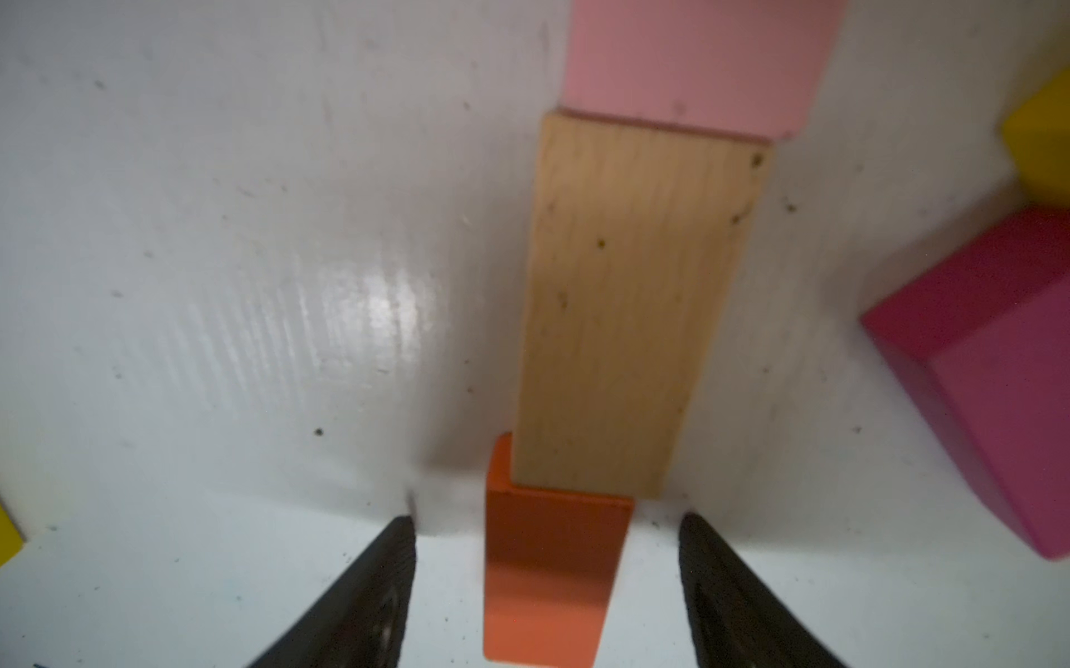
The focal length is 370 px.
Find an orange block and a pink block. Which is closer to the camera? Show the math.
Orange block: pixel (555, 534), depth ≈ 7.7 cm
Pink block: pixel (971, 332), depth ≈ 5.5 cm
Compare the depths: 5.5 < 7.7
Answer: pink block
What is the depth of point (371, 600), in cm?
7.5
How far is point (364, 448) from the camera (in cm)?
8.7
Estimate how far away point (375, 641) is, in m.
0.08
